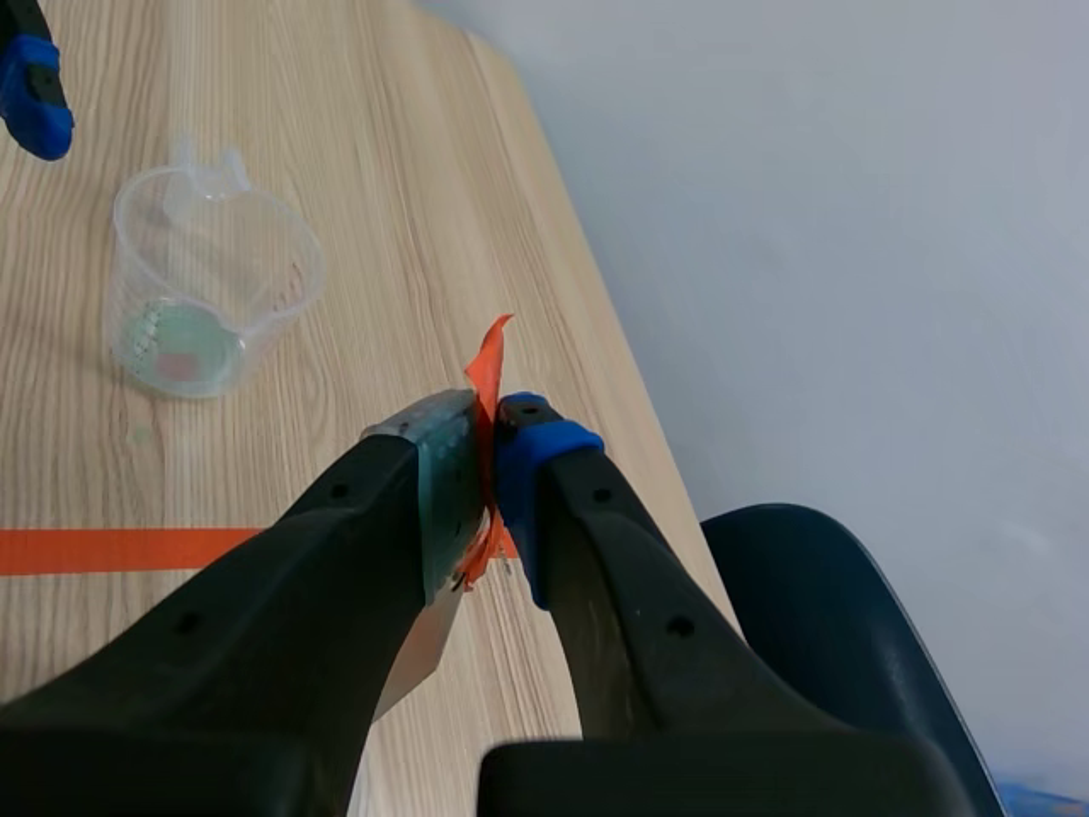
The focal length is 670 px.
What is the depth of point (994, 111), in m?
0.75
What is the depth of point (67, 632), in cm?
25.6
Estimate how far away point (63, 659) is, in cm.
25.1
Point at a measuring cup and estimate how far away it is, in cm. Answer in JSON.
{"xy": [216, 262], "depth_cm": 37.4}
